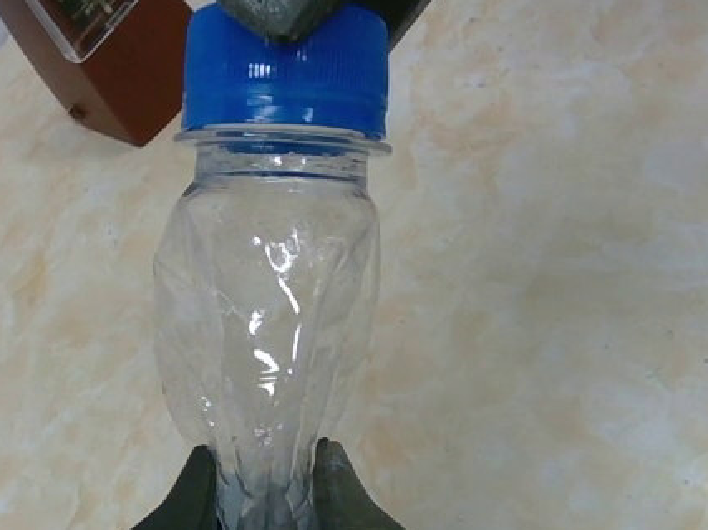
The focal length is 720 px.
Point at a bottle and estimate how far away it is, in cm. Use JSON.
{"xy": [267, 252], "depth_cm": 10.5}
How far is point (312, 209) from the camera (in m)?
0.104
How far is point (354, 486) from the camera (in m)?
0.122
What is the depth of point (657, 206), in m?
0.291
